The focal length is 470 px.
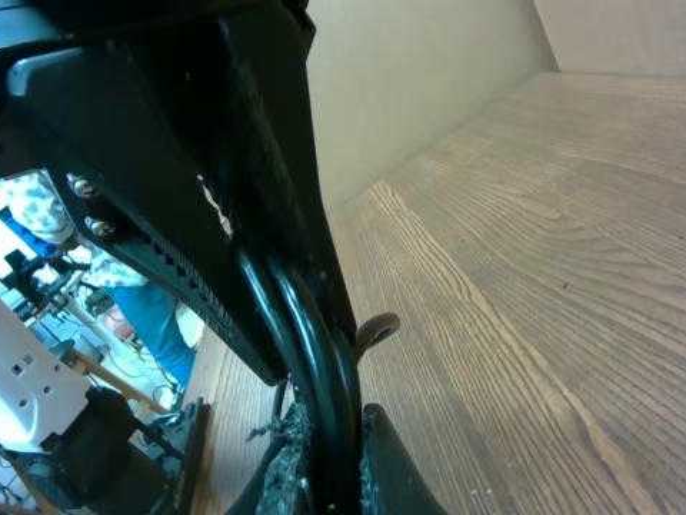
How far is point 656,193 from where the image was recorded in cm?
43.9

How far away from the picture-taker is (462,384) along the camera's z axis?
39.4 cm

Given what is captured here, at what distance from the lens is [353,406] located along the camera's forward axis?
0.292 ft

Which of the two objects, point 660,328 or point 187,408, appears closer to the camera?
point 660,328

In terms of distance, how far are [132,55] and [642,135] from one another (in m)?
0.596

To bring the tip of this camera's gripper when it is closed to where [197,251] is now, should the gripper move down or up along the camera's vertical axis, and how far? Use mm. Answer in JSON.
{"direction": "up", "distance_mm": 36}

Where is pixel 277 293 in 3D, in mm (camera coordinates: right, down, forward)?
(-13, 7, 96)

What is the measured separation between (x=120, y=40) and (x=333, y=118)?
84.2cm

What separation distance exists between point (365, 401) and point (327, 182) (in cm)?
58.0

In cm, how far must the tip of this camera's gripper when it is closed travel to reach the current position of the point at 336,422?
1.1

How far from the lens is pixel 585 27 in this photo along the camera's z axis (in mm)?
707

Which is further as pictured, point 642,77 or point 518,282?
point 642,77

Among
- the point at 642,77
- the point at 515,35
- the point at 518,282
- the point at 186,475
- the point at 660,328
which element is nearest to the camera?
the point at 660,328

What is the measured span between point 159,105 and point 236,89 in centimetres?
1.6

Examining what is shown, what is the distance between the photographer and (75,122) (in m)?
0.086

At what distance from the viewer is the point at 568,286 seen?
41.0cm

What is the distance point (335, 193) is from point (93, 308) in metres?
2.869

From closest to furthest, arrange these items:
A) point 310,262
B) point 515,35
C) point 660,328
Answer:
1. point 310,262
2. point 660,328
3. point 515,35

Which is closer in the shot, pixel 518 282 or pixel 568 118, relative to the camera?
pixel 518 282

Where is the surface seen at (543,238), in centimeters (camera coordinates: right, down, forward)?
(21.3, -2.0, 48.6)

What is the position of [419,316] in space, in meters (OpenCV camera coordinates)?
(0.083, 0.064, 0.503)

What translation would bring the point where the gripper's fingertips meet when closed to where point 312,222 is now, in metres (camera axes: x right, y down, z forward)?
(-0.009, -0.042, 0.012)

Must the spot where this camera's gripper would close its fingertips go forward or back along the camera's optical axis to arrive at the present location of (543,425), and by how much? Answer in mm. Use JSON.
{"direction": "forward", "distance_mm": 226}

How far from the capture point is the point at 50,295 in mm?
2397

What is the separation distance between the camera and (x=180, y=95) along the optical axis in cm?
10.3

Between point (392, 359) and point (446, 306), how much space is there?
0.080m

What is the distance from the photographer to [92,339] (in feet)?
10.286
